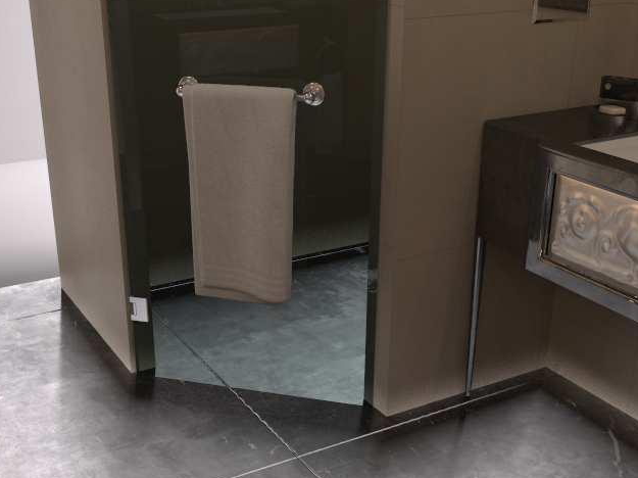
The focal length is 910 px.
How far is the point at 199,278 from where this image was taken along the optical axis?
8.70ft

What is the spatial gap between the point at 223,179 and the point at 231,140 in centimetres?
11

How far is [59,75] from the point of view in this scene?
2.99m

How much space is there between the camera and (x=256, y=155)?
242 centimetres

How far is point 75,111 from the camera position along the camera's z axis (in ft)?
9.55

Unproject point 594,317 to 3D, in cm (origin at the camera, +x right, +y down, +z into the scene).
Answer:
(83, 24, 274)

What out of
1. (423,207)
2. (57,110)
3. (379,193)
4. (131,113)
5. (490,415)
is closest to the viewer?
(423,207)

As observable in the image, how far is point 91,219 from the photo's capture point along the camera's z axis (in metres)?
2.97

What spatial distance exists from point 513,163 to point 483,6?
1.35 ft

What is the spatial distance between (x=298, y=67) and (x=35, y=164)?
166 centimetres

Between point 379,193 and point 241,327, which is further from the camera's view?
point 241,327

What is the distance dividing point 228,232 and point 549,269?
2.89 feet

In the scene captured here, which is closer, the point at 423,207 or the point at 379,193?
the point at 423,207

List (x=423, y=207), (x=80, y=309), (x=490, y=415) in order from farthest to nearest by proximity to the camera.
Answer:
(x=80, y=309)
(x=490, y=415)
(x=423, y=207)

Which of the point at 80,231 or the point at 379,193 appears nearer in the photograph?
the point at 80,231

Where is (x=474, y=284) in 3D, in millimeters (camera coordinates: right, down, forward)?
(452, 133, 2644)

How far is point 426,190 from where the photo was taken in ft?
8.10

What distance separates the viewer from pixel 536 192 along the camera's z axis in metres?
2.29

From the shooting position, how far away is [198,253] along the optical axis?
2606 millimetres

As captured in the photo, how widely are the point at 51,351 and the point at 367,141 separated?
115 inches

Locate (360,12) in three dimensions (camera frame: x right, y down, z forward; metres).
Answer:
(0.25, -1.34, 5.46)

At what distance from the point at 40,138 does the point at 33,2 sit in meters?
2.27

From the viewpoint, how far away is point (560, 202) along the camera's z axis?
7.42 feet
